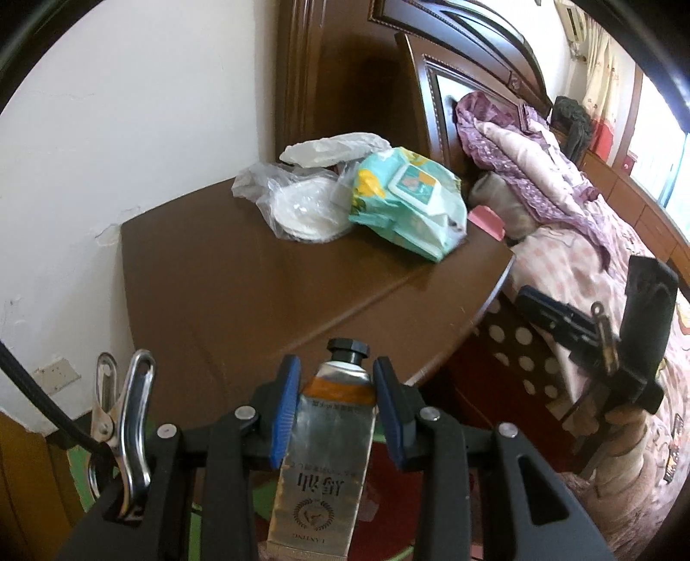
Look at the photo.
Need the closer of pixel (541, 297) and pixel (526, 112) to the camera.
pixel (541, 297)

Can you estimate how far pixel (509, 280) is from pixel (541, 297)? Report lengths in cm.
16.7

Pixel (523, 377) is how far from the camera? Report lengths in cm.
36.3

